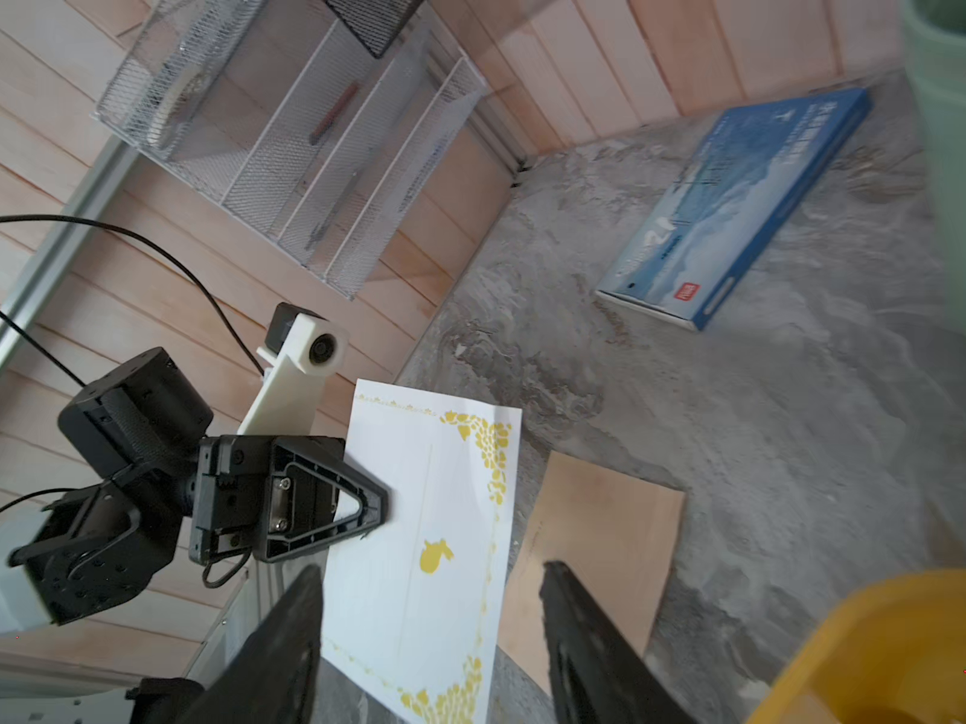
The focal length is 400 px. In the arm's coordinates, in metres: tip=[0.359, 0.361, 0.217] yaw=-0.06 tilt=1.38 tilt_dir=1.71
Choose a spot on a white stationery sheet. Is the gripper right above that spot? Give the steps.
White stationery sheet: at (432, 489)
Spot straight below the gripper: (754, 714)
Offset right in the image ≈ -0.054 m
Offset up in the image ≈ 0.067 m
Image right, in the arm's axes = (cos(yaw), sin(yaw)) = (cos(-0.06), sin(-0.06)) = (0.998, -0.060)
Image up, in the arm's axes = (-sin(yaw), cos(yaw)) = (0.060, 0.998)
Move = offset right × image right + offset up × image up = -0.054 × (0.998, -0.060) + 0.067 × (0.060, 0.998) = (-0.050, 0.070) m
New position = tip + move = (0.359, 0.361) + (-0.050, 0.070) = (0.309, 0.431) m
Length of the move = √((-0.050)² + 0.070²) = 0.086 m
Lined up (within 0.02 m)? 0.086 ≥ 0.02, so no
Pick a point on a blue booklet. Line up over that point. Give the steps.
Blue booklet: at (740, 207)
Spot straight below the gripper: (754, 714)
Offset right in the image ≈ 0.137 m, ignoring height (the point only appears left of the landing spot because of the viewpoint)
Offset up in the image ≈ 0.256 m
Image right, in the arm's axes = (cos(yaw), sin(yaw)) = (cos(-0.06), sin(-0.06)) = (0.998, -0.060)
Image up, in the arm's axes = (-sin(yaw), cos(yaw)) = (0.060, 0.998)
Move = offset right × image right + offset up × image up = 0.137 × (0.998, -0.060) + 0.256 × (0.060, 0.998) = (0.152, 0.247) m
New position = tip + move = (0.359, 0.361) + (0.152, 0.247) = (0.511, 0.608) m
Length of the move = √(0.152² + 0.247²) = 0.290 m
Lined up to begin with (within 0.02 m)? 0.290 ≥ 0.02, so no
